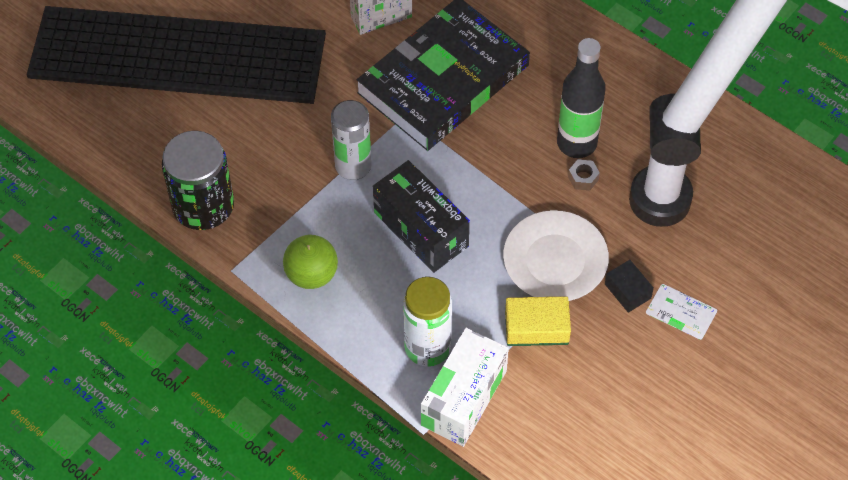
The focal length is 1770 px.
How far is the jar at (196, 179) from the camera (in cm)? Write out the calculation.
Actual span ≈ 8.6 cm
Endpoints: (167, 187), (228, 172)
Span in the image = sqrt((228 - 167)^2 + (187 - 172)^2) = 63 px
Depth = focal length * actual span / span in the image = 1770 * 8.6 / 63 = 241.6 cm
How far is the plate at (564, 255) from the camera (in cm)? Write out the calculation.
Actual span ≈ 14.7 cm
Endpoints: (504, 249), (608, 260)
Span in the image = sqrt((608 - 504)^2 + (260 - 249)^2) = 105 px
Depth = focal length * actual span / span in the image = 1770 * 14.7 / 105 = 247.8 cm
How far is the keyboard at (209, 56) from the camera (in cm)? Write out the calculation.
Actual span ≈ 43.2 cm
Endpoints: (35, 41), (319, 67)
Span in the image = sqrt((319 - 35)^2 + (67 - 41)^2) = 285 px
Depth = focal length * actual span / span in the image = 1770 * 43.2 / 285 = 268.3 cm
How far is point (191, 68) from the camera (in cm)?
265.0
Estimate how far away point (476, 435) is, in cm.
236.6
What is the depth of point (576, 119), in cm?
250.3
